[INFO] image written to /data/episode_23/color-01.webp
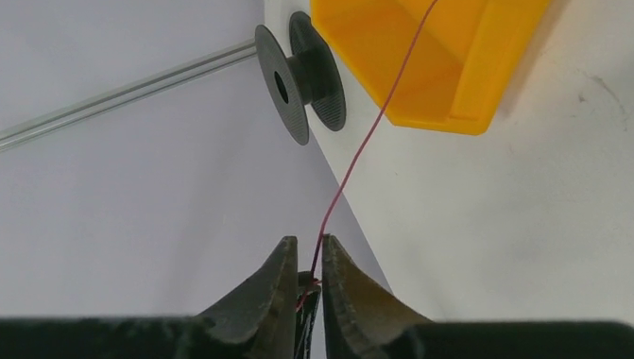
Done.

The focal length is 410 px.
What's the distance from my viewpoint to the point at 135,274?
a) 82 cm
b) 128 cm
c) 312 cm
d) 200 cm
a)
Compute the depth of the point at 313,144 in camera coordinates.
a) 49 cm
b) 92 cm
b)
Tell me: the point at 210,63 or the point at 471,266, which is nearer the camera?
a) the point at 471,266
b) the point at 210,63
a)
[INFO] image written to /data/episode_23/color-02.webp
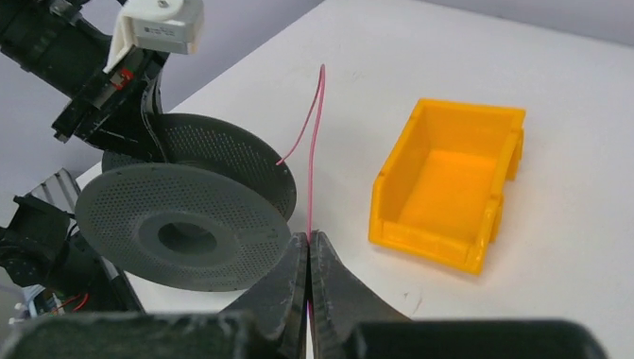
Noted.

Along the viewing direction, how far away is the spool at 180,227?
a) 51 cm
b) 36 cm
b)
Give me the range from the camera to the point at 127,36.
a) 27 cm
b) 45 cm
a)
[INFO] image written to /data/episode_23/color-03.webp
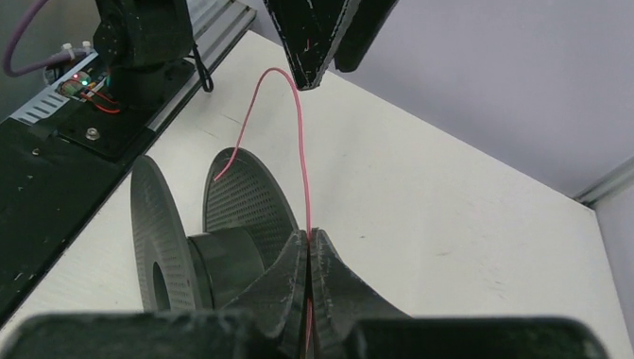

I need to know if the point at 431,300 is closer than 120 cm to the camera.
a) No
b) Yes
b)
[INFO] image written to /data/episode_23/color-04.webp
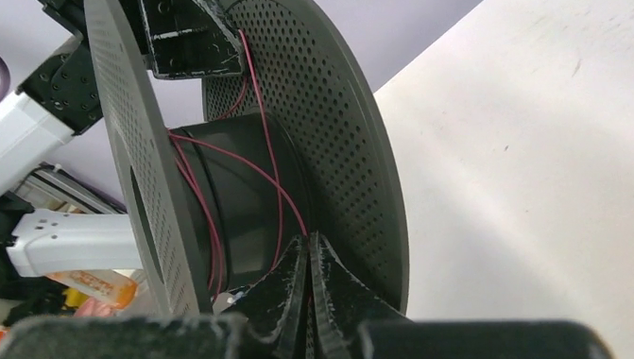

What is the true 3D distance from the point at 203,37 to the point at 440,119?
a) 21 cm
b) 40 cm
b)
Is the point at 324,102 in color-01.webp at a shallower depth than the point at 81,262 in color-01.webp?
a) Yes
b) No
a)
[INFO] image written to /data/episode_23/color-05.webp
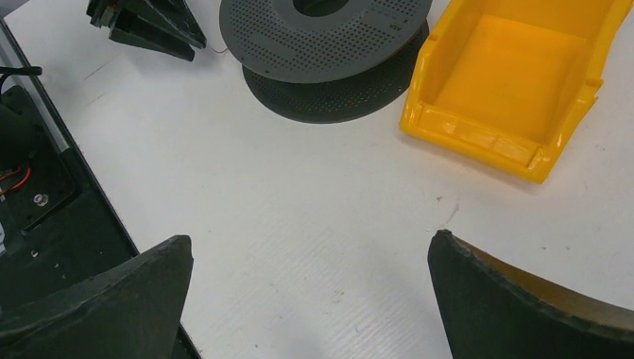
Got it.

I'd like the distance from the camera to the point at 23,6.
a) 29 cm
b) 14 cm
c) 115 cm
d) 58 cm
d)
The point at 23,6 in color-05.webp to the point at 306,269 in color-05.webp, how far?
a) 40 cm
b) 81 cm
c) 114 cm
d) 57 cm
d)
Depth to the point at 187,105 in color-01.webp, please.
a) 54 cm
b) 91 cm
b)
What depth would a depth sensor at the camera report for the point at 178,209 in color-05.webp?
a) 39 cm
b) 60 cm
a)
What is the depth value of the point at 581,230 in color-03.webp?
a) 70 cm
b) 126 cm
a)
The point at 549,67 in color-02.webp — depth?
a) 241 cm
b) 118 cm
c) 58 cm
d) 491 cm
c)
